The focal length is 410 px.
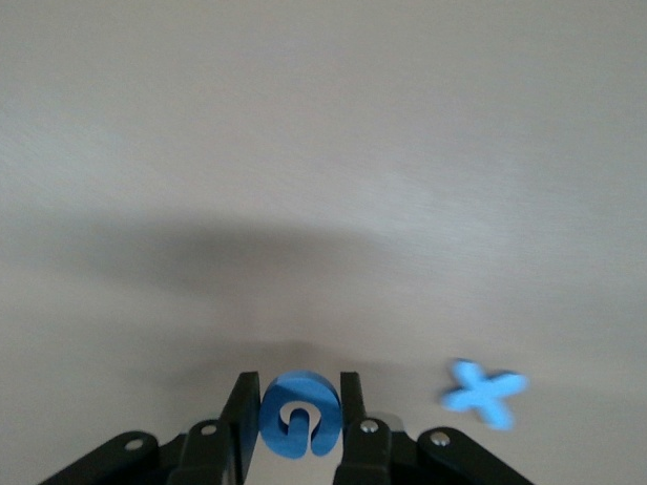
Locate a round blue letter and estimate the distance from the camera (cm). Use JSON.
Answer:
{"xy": [298, 416], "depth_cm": 14.2}

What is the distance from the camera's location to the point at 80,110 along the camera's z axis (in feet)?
0.652

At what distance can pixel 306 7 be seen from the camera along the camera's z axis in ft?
0.641

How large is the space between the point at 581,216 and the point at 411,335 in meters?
0.101

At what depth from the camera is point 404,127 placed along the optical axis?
0.643 ft

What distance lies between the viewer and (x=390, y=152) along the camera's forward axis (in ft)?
0.645

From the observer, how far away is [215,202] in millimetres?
199

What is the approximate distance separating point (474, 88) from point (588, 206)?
80mm

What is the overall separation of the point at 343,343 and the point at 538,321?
0.315 ft

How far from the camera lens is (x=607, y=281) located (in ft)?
0.643

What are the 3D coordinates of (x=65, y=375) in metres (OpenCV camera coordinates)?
(-0.129, 0.067, 0.202)

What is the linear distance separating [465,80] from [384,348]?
0.136m

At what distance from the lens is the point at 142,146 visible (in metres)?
0.199

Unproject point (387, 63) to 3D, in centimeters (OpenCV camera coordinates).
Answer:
(3.1, -8.6, 19.5)

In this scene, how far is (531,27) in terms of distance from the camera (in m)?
0.193
